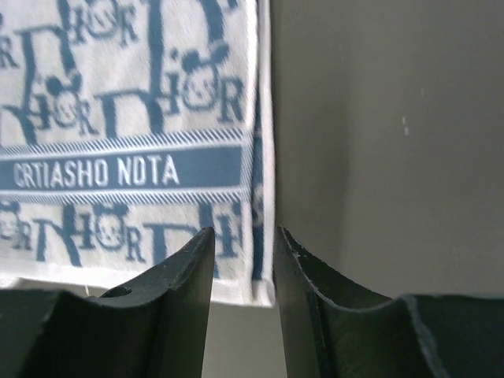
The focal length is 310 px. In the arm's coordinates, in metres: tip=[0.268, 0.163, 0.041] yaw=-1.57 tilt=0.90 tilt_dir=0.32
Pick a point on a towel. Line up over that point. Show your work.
Towel: at (137, 125)
Going straight down, the gripper lands at: (264, 225)
Gap right in the image ≈ -0.089 m
Gap up in the image ≈ 0.062 m
Image right, in the arm's axes = (cos(yaw), sin(yaw)) = (cos(-1.57), sin(-1.57)) = (0.001, -1.000)
Image up, in the arm's axes = (-sin(yaw), cos(yaw)) = (1.000, 0.001)
Move = gap right × image right + gap up × image up = -0.089 × (0.001, -1.000) + 0.062 × (1.000, 0.001) = (0.062, 0.089) m
Goal = tip + move = (0.268, 0.163) + (0.062, 0.089) = (0.330, 0.252) m
Length of the move = √(0.062² + 0.089²) = 0.108 m
Lined up before moving (within 0.02 m)? 0.108 ≥ 0.02, so no
